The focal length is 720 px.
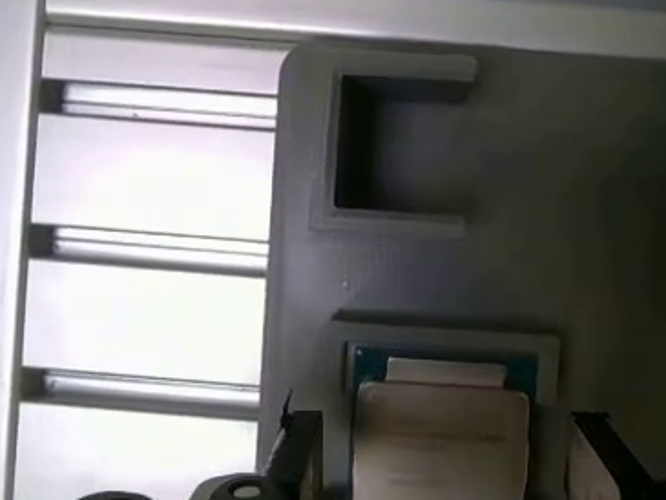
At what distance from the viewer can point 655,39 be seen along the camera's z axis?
184mm

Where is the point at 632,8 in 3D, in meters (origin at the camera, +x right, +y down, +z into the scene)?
(0.081, -0.065, 0.185)

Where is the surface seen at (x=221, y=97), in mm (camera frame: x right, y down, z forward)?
(-30, -41, 197)

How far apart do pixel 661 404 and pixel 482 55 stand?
0.10 meters

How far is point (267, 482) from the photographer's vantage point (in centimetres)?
11.6

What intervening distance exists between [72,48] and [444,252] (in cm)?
11.5

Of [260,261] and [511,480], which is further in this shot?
[260,261]

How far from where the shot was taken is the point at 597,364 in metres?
0.19

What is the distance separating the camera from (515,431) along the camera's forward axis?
0.573 ft

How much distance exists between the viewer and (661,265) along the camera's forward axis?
18.3 cm

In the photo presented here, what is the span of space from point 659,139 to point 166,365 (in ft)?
0.48

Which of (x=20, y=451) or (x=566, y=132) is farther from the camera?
(x=20, y=451)

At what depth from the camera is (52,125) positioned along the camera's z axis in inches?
7.88

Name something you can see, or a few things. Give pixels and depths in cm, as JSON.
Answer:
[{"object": "cpu", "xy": [440, 462], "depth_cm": 17.6}, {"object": "grey fixture plate", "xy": [608, 263], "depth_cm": 18.4}]

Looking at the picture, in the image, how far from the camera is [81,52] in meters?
0.20

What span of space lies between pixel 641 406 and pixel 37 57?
18.7 centimetres

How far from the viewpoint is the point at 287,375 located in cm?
19.2
